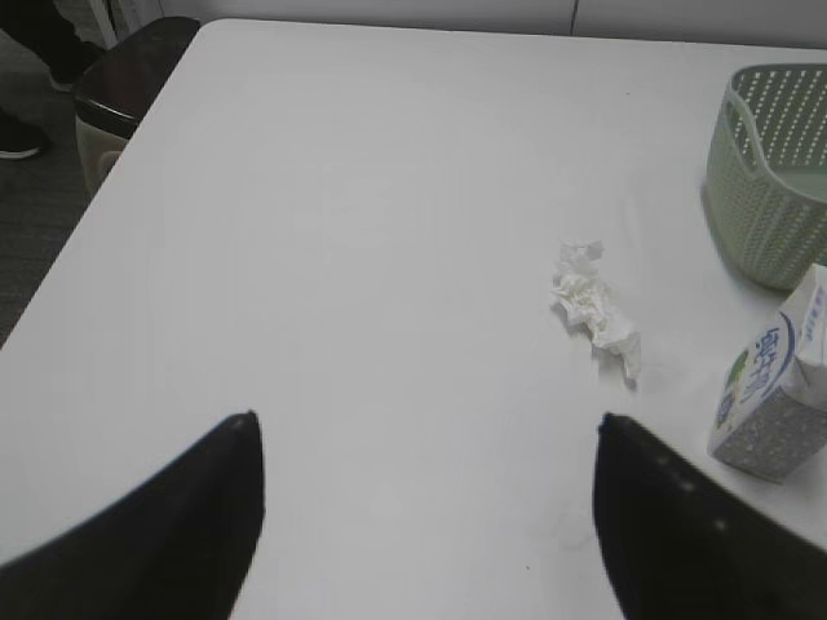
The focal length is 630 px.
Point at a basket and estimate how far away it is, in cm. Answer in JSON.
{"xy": [770, 222], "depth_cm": 39.5}
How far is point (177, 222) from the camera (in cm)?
48.8
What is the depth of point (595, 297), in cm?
40.9
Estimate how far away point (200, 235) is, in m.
0.48
